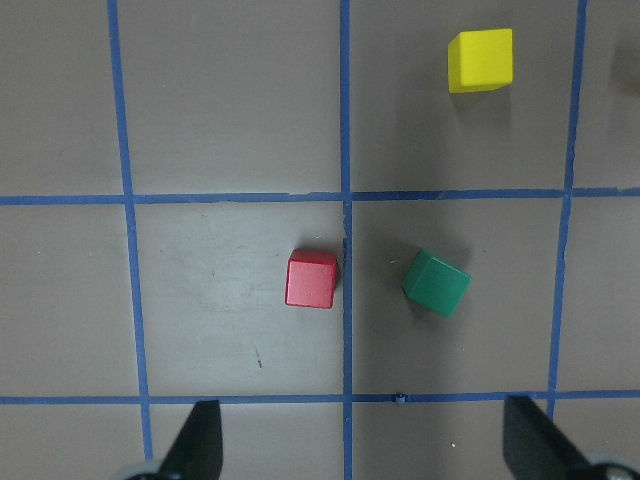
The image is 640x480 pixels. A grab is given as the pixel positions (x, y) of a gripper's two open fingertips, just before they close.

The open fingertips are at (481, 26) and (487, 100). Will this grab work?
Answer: Yes

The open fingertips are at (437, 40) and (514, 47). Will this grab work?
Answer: Yes

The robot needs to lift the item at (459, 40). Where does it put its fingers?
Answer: [[432, 61], [518, 67]]

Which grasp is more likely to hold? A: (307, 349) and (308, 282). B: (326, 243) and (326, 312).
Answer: B

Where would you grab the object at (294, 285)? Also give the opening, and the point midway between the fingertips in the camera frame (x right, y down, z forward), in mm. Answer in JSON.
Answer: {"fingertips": [[278, 274], [344, 280]], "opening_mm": 71, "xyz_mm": [-12, 38, 499]}

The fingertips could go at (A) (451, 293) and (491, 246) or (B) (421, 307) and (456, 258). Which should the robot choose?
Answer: B

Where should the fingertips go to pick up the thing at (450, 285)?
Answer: [[401, 295], [463, 261]]

